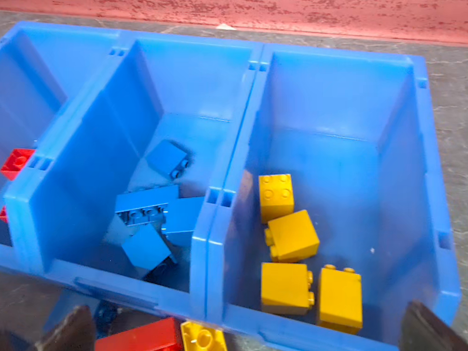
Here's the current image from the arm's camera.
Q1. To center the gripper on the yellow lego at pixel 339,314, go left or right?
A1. Right

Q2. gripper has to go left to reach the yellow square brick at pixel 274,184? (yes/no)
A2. No

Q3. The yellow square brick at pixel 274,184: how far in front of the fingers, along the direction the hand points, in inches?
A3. 7.7 inches

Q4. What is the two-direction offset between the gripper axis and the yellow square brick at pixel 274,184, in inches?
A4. Right 1.1 inches and down 3.1 inches

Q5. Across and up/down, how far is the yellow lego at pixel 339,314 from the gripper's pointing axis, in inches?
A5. Right 2.9 inches and down 5.2 inches

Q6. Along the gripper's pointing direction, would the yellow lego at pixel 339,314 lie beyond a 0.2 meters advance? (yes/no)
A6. No

